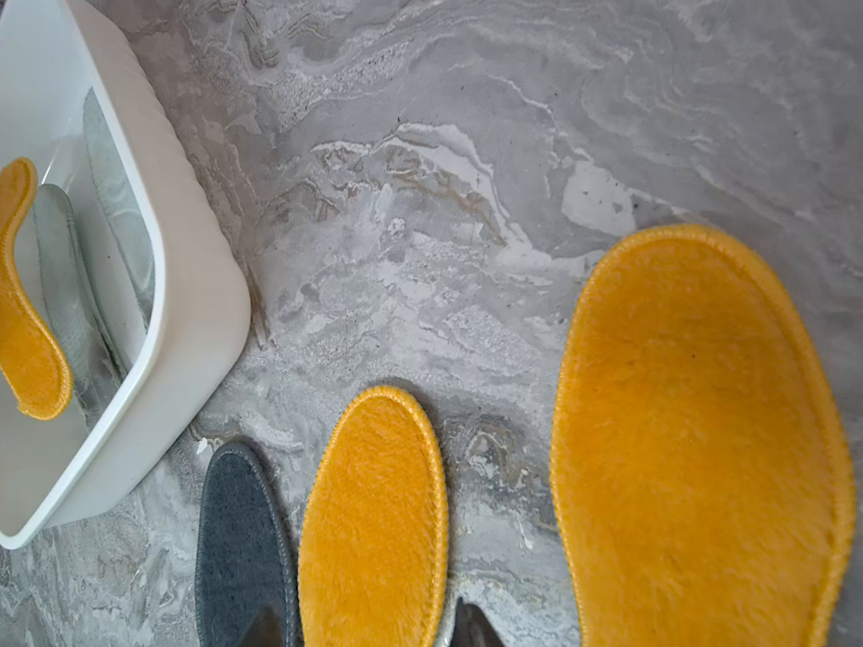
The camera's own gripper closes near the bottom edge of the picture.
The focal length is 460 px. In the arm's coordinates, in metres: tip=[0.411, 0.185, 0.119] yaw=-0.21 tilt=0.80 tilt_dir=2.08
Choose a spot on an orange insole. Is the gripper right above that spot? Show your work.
Orange insole: pixel (703, 484)
Where the gripper would land: (525, 534)
Offset right in the image ≈ 0.060 m
Offset up in the image ≈ 0.023 m
Image right, in the arm's axes = (cos(yaw), sin(yaw)) = (cos(-0.21), sin(-0.21)) = (0.978, -0.208)
Image up, in the arm's axes = (-sin(yaw), cos(yaw)) = (0.208, 0.978)
Move = offset right × image right + offset up × image up = 0.060 × (0.978, -0.208) + 0.023 × (0.208, 0.978) = (0.063, 0.010) m
Goal = tip + move = (0.411, 0.185) + (0.063, 0.010) = (0.474, 0.195) m
Distance to move = √(0.063² + 0.010²) = 0.064 m
Lined up (within 0.02 m)? 0.064 ≥ 0.02, so no
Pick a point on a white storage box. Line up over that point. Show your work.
White storage box: pixel (200, 283)
Where the gripper would land: (525, 534)
Offset right in the image ≈ -0.143 m
Offset up in the image ≈ 0.105 m
Image right, in the arm's axes = (cos(yaw), sin(yaw)) = (cos(-0.21), sin(-0.21)) = (0.978, -0.208)
Image up, in the arm's axes = (-sin(yaw), cos(yaw)) = (0.208, 0.978)
Move = offset right × image right + offset up × image up = -0.143 × (0.978, -0.208) + 0.105 × (0.208, 0.978) = (-0.118, 0.132) m
Goal = tip + move = (0.411, 0.185) + (-0.118, 0.132) = (0.293, 0.317) m
Distance to move = √((-0.118)² + 0.132²) = 0.177 m
Lined up before moving (within 0.02 m)? 0.177 ≥ 0.02, so no
